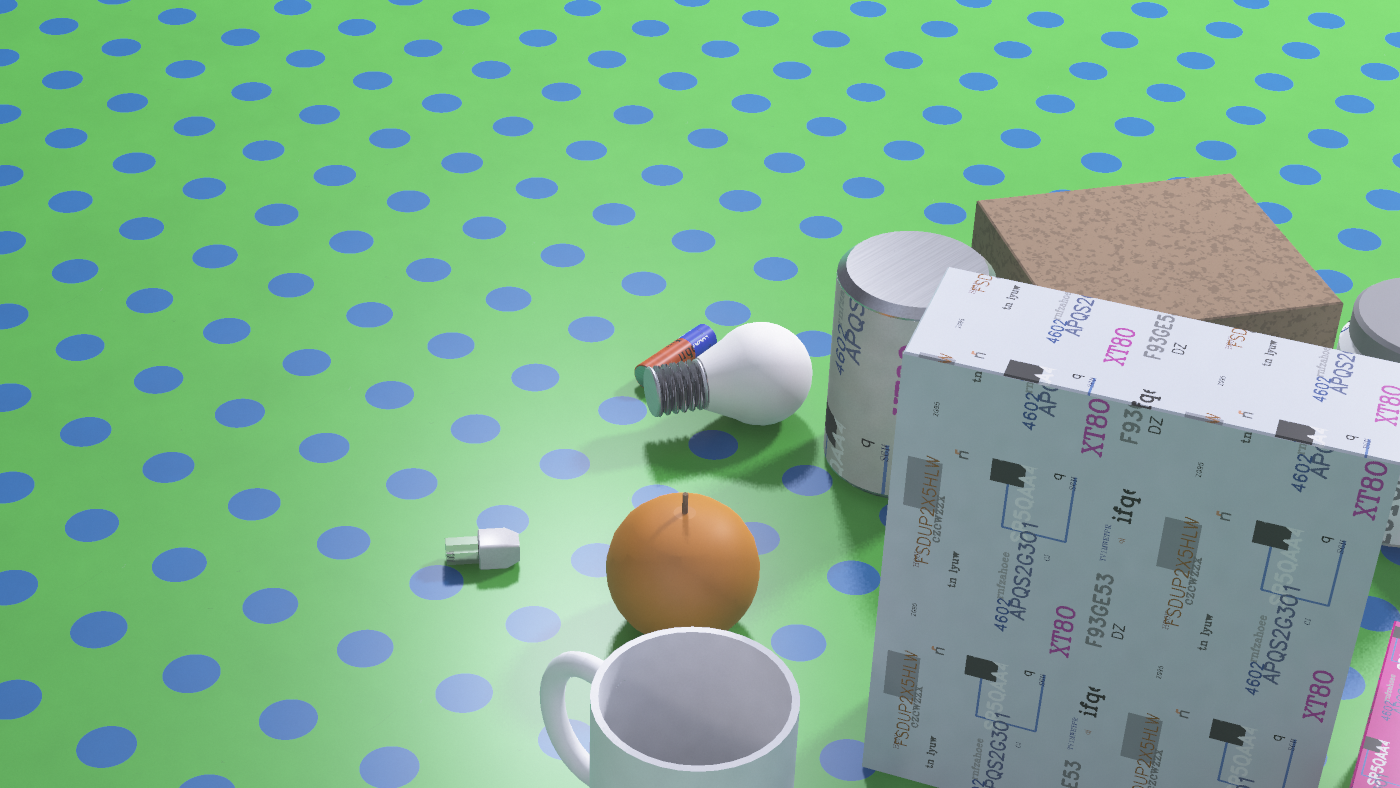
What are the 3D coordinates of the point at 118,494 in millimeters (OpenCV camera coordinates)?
(-274, 47, 1083)

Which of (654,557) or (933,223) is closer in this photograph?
(654,557)

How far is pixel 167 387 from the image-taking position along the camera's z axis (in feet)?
3.788

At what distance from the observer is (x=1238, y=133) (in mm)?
1404

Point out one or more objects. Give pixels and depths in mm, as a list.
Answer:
- bulb [736,377]: 1112 mm
- battery [680,350]: 1172 mm

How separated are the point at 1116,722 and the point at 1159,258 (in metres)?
0.335

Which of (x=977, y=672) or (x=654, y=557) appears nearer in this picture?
(x=977, y=672)

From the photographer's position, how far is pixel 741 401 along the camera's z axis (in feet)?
3.660

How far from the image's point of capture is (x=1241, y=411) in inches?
31.72

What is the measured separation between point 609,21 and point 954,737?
2.334 ft

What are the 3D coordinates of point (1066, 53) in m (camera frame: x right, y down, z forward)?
(0.237, -0.220, 1.484)

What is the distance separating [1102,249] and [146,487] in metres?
0.485

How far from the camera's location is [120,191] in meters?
1.308

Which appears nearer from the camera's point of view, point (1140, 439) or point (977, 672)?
point (1140, 439)

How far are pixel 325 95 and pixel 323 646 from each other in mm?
506

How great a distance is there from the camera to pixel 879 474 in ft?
3.566

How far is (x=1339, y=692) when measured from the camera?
84.5cm

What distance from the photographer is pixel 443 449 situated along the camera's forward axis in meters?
1.120
